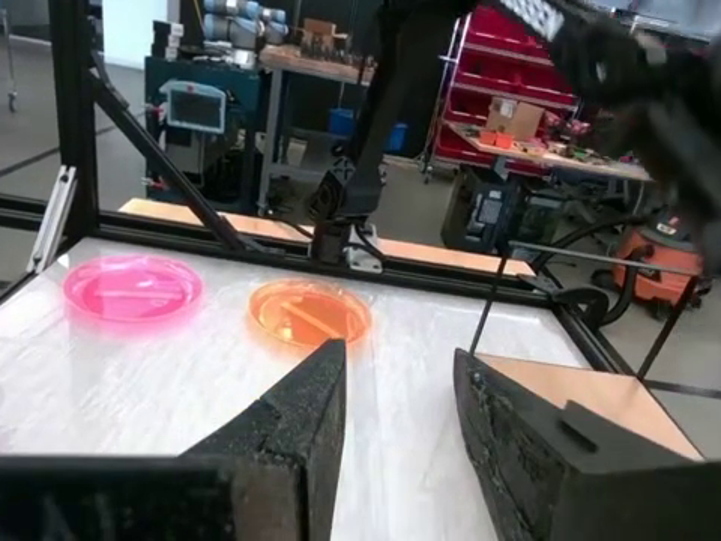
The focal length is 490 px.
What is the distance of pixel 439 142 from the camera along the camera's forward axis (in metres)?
3.576

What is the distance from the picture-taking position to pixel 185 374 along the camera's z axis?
472 mm

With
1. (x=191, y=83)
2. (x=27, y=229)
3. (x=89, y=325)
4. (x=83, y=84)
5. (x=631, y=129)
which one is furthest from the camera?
(x=191, y=83)

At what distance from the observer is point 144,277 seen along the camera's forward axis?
0.603 meters

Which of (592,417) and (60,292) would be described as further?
(60,292)

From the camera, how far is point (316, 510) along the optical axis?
70 millimetres

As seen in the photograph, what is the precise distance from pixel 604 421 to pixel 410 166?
413.8 centimetres

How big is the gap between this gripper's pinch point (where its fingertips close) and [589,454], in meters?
0.054

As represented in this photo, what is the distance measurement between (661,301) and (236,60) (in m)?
2.649

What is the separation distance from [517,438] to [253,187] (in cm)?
300.8

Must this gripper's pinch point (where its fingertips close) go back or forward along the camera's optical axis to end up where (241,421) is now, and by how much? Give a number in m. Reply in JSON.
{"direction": "back", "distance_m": 0.041}

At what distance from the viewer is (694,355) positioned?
2398 millimetres

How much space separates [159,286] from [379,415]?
12.42 inches

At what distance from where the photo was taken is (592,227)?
9.519ft

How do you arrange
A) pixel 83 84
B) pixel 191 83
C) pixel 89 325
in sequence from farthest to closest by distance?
pixel 191 83, pixel 83 84, pixel 89 325

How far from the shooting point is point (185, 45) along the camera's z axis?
2.453 m

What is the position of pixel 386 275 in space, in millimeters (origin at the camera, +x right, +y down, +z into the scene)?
(38, 8, 720)

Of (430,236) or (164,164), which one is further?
(430,236)

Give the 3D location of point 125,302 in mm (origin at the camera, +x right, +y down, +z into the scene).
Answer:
(-271, 37, 550)

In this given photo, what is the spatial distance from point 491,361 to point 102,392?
382 millimetres

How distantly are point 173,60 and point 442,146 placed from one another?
1.959m

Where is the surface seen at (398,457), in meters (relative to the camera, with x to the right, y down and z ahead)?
(0.034, 0.169, 0.438)

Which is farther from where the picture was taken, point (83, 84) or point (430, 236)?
point (430, 236)

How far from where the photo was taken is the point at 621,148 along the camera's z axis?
38.1cm

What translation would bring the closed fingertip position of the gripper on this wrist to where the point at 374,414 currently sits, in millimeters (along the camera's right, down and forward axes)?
(6, 123, 370)

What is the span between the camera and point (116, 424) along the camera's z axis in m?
0.405

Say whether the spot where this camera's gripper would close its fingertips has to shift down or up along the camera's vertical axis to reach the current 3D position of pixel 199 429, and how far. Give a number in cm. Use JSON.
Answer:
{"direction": "down", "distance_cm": 12.0}
